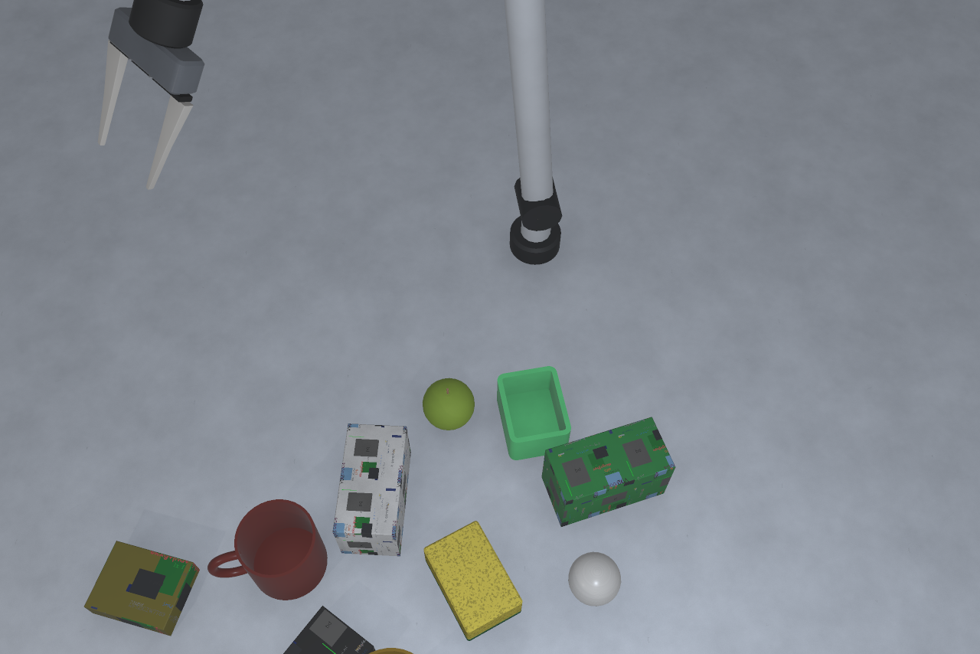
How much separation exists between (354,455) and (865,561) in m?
0.584

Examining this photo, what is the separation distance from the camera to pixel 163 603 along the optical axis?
0.989 meters

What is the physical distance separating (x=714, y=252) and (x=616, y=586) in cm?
49.8

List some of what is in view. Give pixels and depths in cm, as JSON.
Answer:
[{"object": "box", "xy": [373, 490], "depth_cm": 100.8}]

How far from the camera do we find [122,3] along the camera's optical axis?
1.518 metres

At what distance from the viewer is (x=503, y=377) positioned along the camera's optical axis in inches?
43.59

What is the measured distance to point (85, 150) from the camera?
4.444 feet

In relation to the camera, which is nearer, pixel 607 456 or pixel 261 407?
pixel 607 456

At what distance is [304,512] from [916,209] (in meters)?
0.930

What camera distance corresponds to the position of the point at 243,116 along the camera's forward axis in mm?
1391

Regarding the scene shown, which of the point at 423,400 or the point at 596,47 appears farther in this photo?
the point at 596,47

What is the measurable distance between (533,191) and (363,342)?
11.37 inches

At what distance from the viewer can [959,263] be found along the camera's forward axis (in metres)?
1.257

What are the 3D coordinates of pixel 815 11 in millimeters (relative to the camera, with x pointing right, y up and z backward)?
(530, 514, -1516)

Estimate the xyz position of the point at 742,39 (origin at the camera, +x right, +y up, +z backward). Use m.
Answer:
(0.401, 0.457, -1.481)

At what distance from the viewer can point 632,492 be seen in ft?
3.415

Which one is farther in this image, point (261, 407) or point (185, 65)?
point (261, 407)

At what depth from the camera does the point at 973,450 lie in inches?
43.93
